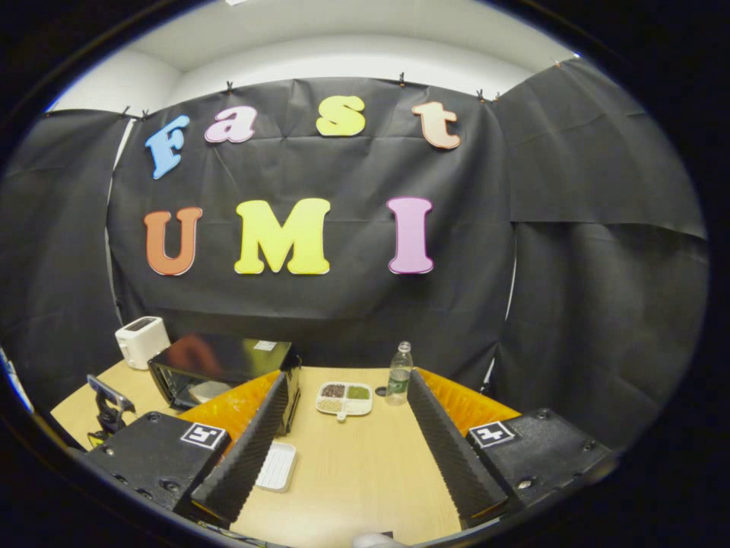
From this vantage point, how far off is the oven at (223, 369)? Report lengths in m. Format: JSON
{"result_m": 0.424}
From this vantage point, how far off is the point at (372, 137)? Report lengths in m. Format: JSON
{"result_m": 0.815}
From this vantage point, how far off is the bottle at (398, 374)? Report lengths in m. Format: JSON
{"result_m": 0.575}
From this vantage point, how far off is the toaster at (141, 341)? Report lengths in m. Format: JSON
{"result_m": 0.560}
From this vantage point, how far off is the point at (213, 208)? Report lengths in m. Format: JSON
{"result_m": 0.767}
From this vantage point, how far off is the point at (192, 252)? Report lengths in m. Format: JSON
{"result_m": 0.777}
